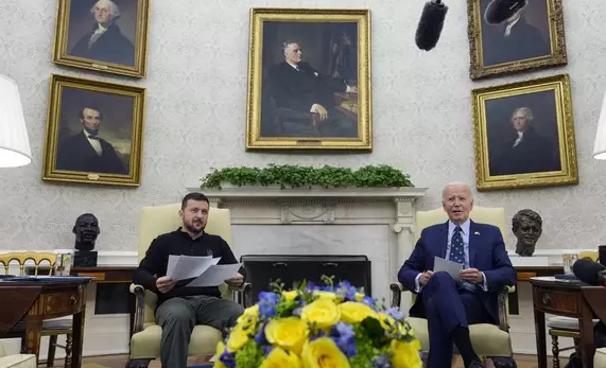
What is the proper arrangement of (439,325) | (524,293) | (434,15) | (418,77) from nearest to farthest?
(439,325), (434,15), (524,293), (418,77)

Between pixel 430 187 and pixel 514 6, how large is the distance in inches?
111

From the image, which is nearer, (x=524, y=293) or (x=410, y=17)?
(x=524, y=293)

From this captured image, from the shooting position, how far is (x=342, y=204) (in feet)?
18.3

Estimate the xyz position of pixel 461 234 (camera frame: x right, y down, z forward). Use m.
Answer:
(1.10, 0.35, 3.36)

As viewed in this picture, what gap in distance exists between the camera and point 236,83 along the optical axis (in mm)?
6067

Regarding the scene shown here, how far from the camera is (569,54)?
5.34m

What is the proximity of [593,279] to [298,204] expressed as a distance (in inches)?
172

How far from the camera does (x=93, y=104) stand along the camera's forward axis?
5517 mm

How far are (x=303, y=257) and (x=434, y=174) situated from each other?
1.85 meters

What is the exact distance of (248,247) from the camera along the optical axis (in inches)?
219

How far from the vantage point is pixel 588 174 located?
509cm

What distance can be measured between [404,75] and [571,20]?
1907 mm

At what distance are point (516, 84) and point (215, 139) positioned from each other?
355 cm

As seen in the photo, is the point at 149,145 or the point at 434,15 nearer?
the point at 434,15

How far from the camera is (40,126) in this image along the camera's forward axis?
528 centimetres

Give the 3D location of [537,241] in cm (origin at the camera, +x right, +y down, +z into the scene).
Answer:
(251, 61, 518)

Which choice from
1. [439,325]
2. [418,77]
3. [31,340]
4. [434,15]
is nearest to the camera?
[31,340]

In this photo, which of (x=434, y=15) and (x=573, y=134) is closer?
(x=434, y=15)

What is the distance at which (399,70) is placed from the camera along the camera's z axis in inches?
239

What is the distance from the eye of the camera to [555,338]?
3365 mm

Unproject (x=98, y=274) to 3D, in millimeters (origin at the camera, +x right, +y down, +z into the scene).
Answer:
(-1894, 835, 4543)

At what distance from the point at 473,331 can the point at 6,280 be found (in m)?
2.48
